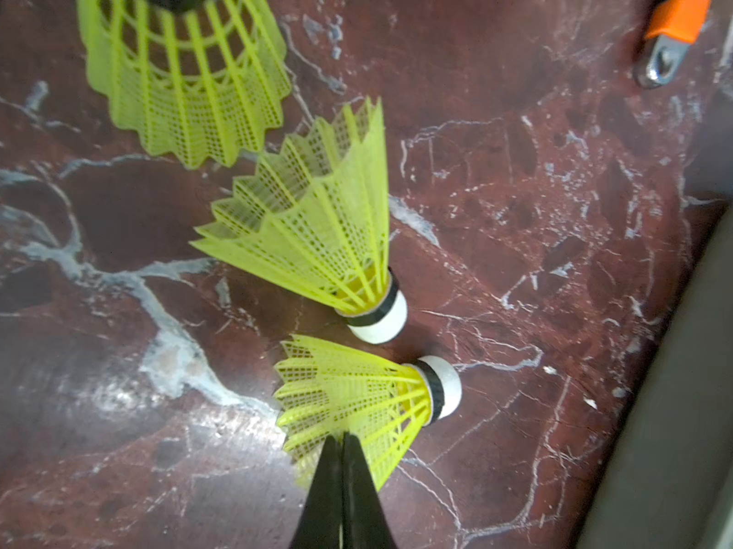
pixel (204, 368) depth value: 11.6 centimeters
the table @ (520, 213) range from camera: 17.1 centimeters
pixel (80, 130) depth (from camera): 9.2 centimeters
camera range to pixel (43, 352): 9.5 centimeters
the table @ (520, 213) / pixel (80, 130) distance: 19.1 centimeters
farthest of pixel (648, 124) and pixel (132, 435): pixel (648, 124)
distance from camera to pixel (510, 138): 16.2 centimeters
